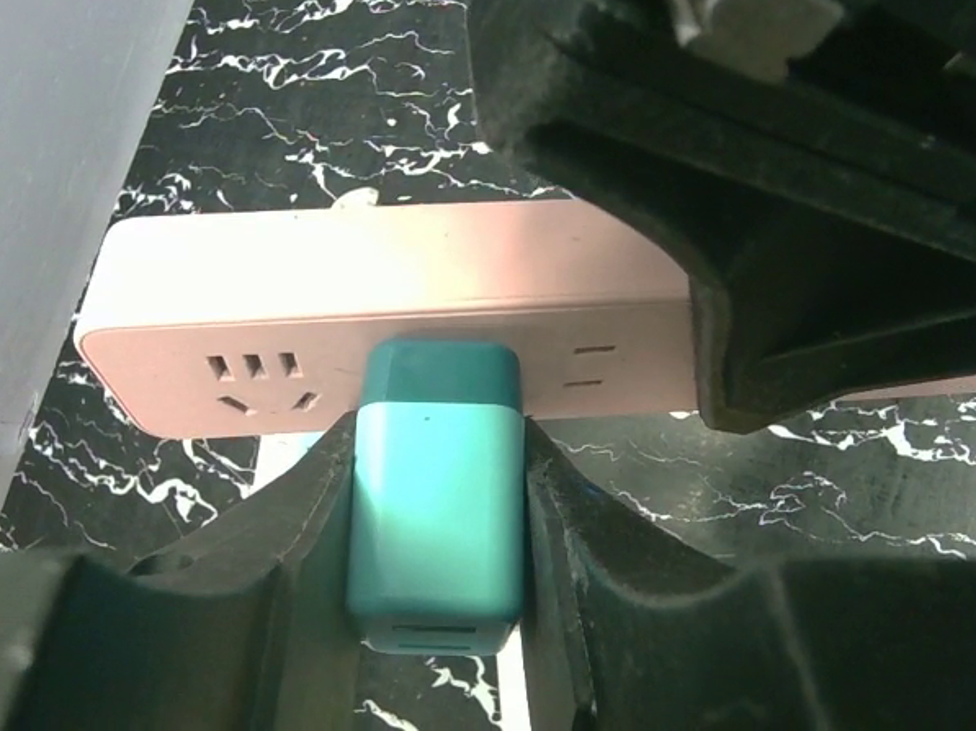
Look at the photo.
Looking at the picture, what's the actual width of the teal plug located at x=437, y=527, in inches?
Edge to edge, the teal plug located at x=437, y=527 spans 1.0 inches.
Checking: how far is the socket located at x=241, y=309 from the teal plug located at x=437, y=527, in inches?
The real-world distance between the socket located at x=241, y=309 and the teal plug located at x=437, y=527 is approximately 1.9 inches.
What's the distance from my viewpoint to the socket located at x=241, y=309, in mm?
From the viewpoint of this photo, the socket located at x=241, y=309 is 118 millimeters away.
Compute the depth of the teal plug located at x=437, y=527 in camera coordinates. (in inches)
The teal plug located at x=437, y=527 lies at roughly 4.0 inches from the camera.
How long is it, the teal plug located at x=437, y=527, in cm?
A ruler laid along the teal plug located at x=437, y=527 would read about 4.8 centimeters.
